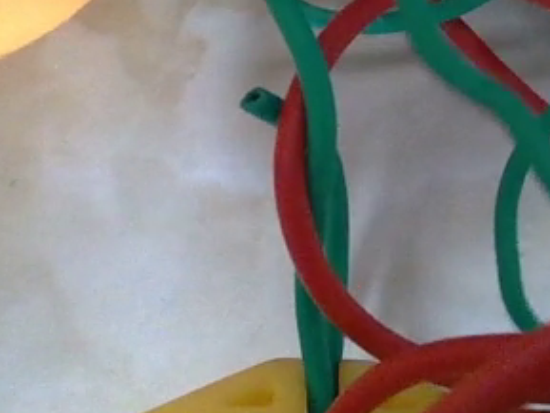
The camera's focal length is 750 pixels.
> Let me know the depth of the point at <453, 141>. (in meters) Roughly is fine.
0.11 meters
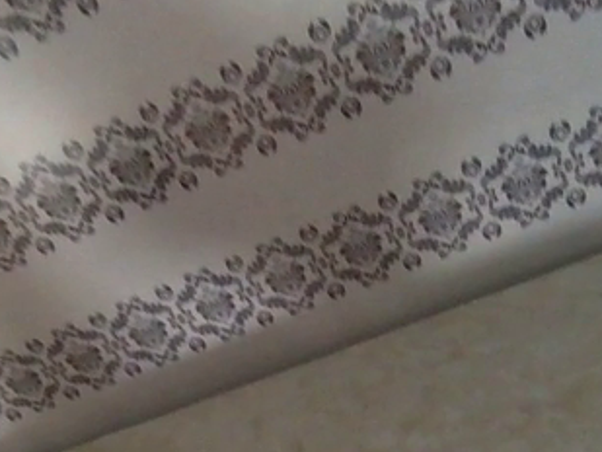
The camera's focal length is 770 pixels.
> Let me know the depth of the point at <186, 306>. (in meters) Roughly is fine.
0.59 meters
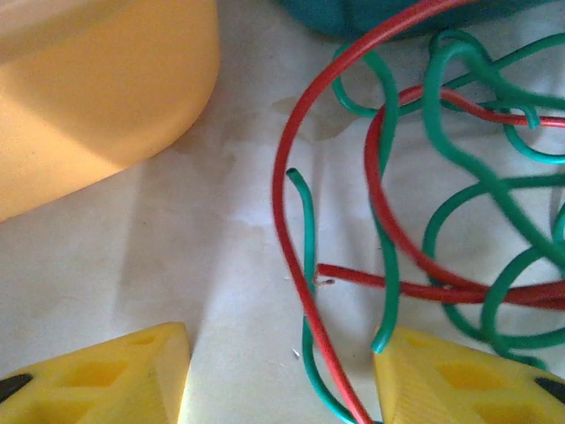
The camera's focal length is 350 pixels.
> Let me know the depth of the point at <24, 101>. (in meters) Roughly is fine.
0.06 meters
